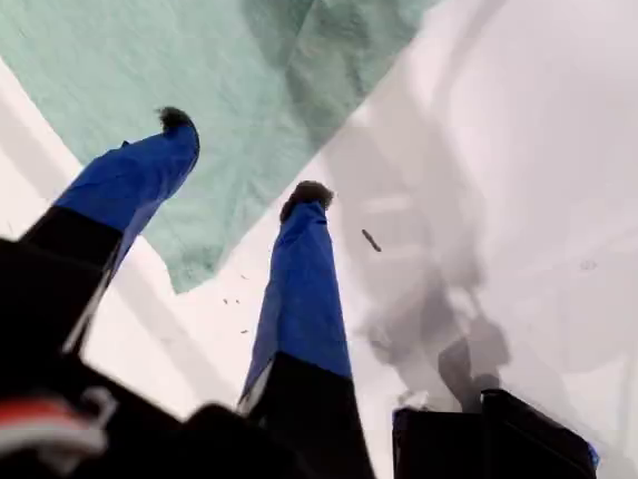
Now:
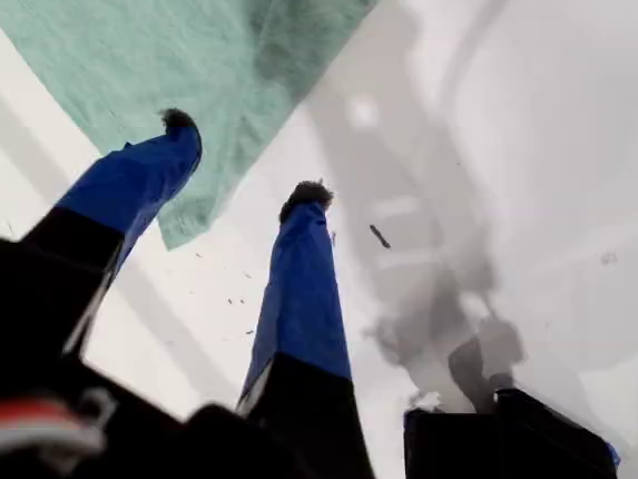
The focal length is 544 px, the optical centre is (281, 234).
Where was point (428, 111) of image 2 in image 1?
[420, 119]
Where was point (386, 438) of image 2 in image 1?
[376, 437]
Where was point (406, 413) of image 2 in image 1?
[395, 412]
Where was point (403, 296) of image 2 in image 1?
[394, 297]
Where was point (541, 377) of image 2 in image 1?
[526, 376]
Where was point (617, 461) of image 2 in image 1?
[596, 460]
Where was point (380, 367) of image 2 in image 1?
[371, 366]
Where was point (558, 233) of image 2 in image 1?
[542, 237]
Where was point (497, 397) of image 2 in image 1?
[483, 396]
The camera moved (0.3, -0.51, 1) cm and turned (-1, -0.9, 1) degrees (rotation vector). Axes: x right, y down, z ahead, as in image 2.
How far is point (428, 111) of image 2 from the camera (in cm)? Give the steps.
In image 1: (420, 119)
Lens distortion: small
Corrected for the turn = (420, 119) rotated by (1, 0.9, -1) degrees = (428, 106)
Shift in y = 106 − 111 = -5 px, too small to triangulate
Depth ≈ 24.2 cm
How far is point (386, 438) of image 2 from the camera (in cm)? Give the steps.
In image 1: (376, 437)
Lens distortion: small
Corrected for the turn = (376, 437) rotated by (1, 0.9, -1) degrees = (388, 425)
Shift in y = 425 − 438 = -13 px
Pixels from centre = 425 − 234 = 191 px
Depth = (focal length × move down − pixels from centre × move ahead) ÷ shift = (544 × (-0.51) − 191 × 1) ÷ (-13) = (-277.44 − 191) ÷ (-13) = -468.44 ÷ (-13) = 36.0 cm
